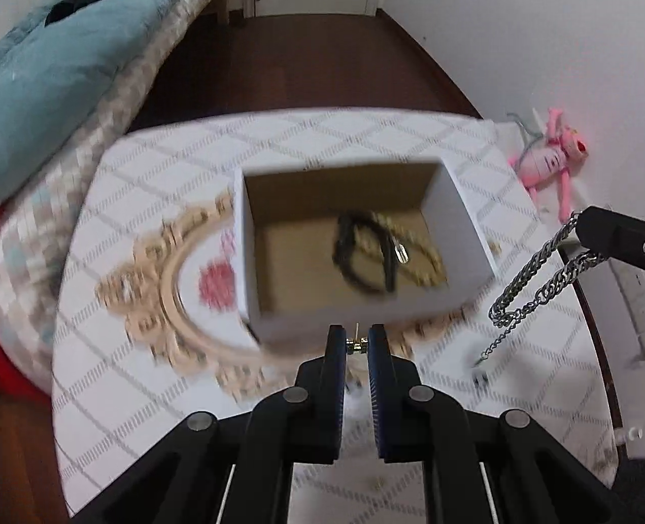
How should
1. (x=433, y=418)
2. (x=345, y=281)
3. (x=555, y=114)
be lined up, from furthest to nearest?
(x=555, y=114) > (x=345, y=281) > (x=433, y=418)

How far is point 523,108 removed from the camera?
76.9 cm

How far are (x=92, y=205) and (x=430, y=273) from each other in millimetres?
383

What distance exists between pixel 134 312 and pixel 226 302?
0.091 metres

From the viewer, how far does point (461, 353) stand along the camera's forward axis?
24.0 cm

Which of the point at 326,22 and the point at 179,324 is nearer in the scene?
the point at 179,324

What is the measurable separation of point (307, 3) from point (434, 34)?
39.71 inches

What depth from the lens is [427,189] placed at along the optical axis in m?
0.280

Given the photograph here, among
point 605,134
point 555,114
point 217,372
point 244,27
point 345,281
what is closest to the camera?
point 217,372

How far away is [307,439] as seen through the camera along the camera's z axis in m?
0.068

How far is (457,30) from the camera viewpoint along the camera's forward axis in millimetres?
975

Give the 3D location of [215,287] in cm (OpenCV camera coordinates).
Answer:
(-9.3, 2.3, 25.9)

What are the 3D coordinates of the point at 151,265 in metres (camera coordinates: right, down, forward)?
(-0.163, 0.004, 0.265)

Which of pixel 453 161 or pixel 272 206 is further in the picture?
pixel 453 161

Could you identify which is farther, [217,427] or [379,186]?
[379,186]

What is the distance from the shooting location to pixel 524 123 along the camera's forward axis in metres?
0.740

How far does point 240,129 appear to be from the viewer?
0.356 m

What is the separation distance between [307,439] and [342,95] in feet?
4.216

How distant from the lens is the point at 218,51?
4.284 ft

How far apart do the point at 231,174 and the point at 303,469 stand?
290mm

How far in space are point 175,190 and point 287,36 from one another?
1.628 meters

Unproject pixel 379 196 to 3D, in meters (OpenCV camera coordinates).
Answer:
(0.053, -0.061, 0.281)

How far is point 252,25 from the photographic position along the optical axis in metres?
1.508
